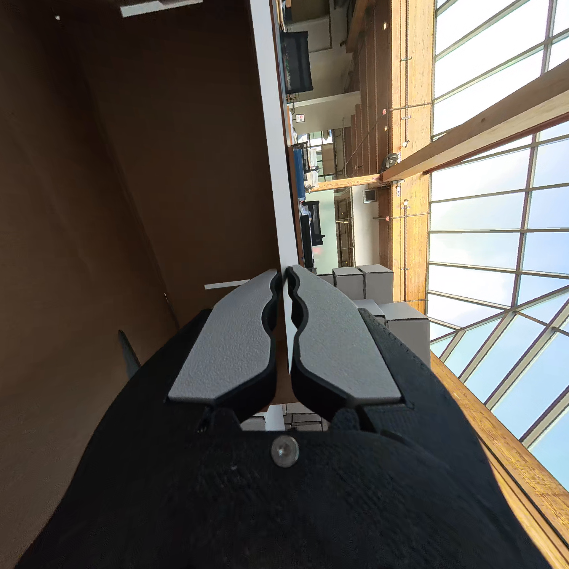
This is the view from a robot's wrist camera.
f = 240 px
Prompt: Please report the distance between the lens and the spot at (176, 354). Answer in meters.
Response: Roughly 0.076 m.

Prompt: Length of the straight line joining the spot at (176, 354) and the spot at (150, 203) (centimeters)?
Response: That's roughly 12.2 cm.

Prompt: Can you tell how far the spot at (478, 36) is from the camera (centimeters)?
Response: Close to 476.6 cm.

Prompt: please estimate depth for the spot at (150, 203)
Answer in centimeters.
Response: 15.6 cm from the camera.

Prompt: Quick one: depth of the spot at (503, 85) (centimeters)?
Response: I'd say 455.0 cm.

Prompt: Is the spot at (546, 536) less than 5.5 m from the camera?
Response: yep

